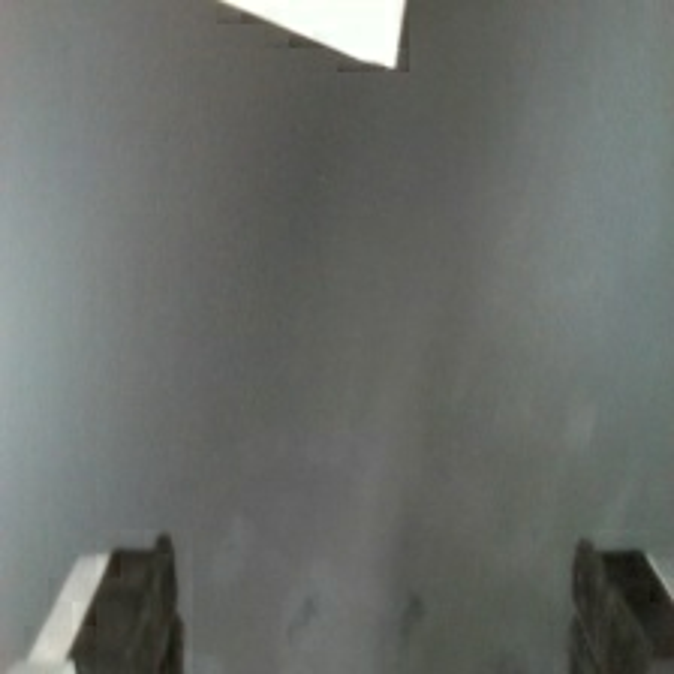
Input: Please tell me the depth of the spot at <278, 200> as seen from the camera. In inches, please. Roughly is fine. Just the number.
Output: 6
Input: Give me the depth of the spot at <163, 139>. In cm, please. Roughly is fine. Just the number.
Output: 14
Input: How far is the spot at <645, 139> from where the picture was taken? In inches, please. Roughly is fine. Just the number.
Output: 6
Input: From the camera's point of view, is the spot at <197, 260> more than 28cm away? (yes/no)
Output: no
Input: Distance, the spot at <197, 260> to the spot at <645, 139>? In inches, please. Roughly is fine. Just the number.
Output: 6
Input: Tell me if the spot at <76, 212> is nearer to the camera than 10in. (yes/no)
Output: yes
